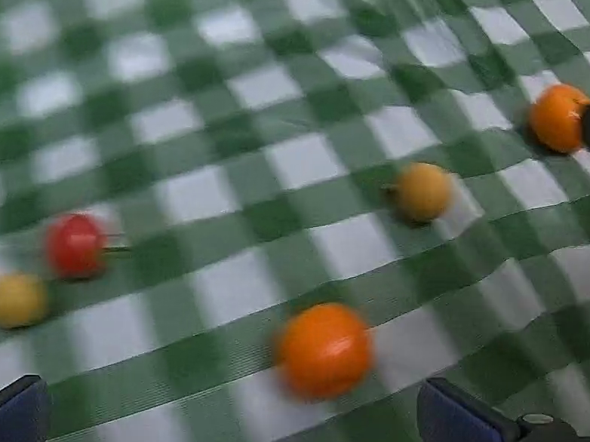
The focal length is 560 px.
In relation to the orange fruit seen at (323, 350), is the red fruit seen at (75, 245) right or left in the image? left
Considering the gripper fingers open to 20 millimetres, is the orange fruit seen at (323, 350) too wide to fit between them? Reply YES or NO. YES
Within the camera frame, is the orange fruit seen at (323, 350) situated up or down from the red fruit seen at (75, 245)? down
